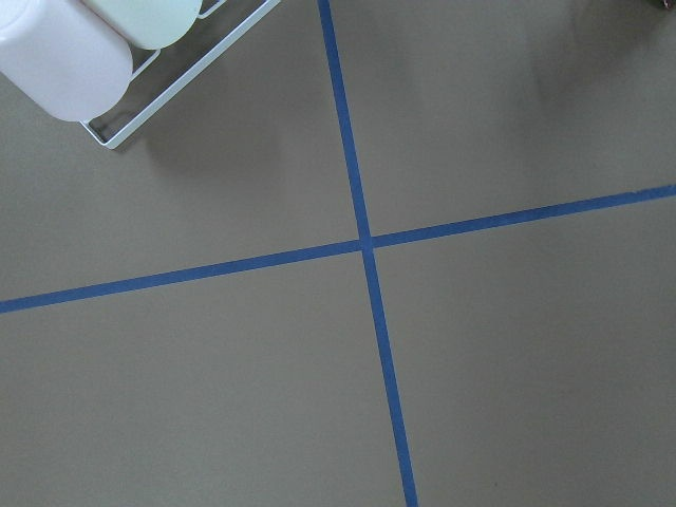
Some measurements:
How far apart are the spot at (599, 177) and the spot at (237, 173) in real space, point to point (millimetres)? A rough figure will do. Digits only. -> 311
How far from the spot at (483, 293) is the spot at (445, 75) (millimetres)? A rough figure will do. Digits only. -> 191
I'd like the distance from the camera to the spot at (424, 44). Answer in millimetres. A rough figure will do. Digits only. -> 427
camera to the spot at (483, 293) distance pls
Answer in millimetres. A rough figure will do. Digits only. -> 419
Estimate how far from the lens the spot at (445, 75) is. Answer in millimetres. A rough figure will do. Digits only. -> 426
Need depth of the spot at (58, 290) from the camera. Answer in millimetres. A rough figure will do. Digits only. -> 426
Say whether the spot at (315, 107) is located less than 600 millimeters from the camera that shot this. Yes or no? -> yes
